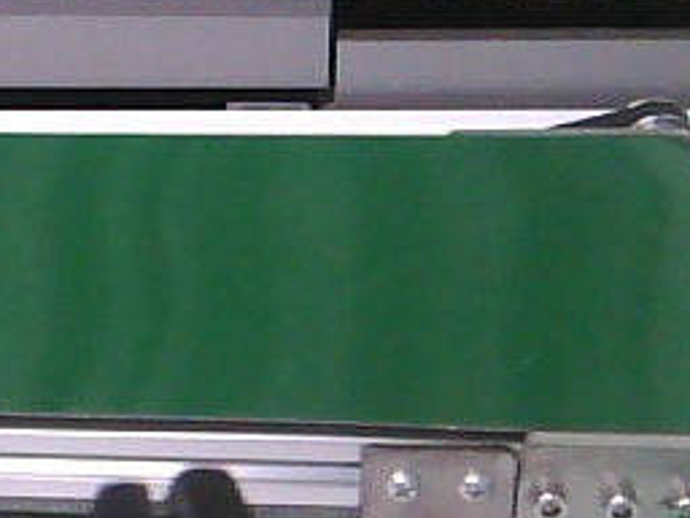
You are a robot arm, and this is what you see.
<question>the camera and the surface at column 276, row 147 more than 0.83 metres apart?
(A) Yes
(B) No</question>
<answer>(B) No</answer>
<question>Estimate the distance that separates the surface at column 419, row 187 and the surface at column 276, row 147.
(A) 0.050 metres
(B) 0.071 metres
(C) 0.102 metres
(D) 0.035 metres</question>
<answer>(A) 0.050 metres</answer>
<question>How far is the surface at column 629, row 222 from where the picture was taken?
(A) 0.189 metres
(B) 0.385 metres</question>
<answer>(B) 0.385 metres</answer>
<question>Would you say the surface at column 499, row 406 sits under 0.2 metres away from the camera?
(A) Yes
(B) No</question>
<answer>(B) No</answer>
